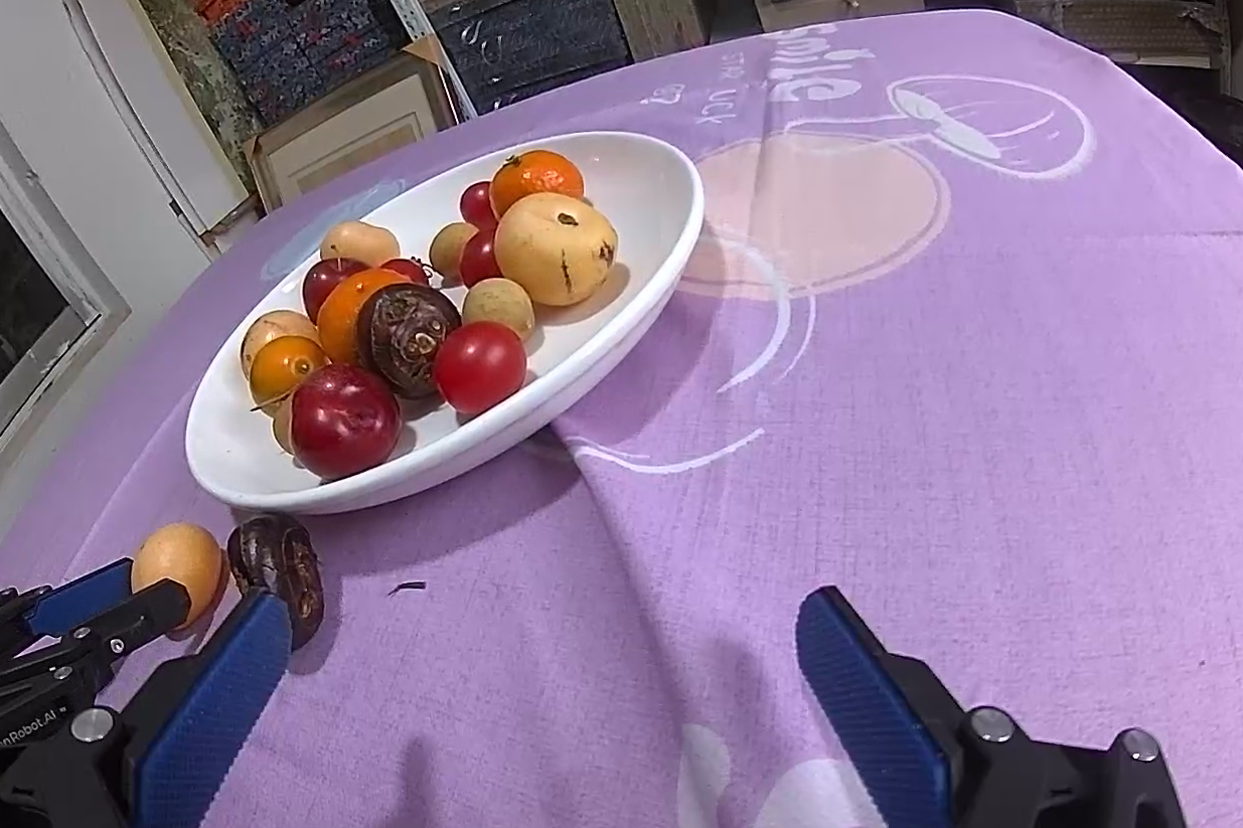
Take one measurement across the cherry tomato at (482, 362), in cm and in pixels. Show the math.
Real size ≈ 3.2 cm
Opposite edges: (438, 388), (521, 341)
Size in the image = √((521 - 438)² + (388 - 341)²) = 95 px
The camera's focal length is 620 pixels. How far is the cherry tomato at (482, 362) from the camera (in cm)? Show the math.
Distance from the camera = focal length × real size / size in the image = 620 × 3.2 / 95 = 20.9 cm
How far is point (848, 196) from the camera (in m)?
0.241
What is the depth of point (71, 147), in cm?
106.5
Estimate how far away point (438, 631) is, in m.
0.171
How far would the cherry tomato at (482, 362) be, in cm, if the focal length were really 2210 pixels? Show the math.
Distance from the camera = focal length × real size / size in the image = 2210 × 3.2 / 95 = 74.4 cm
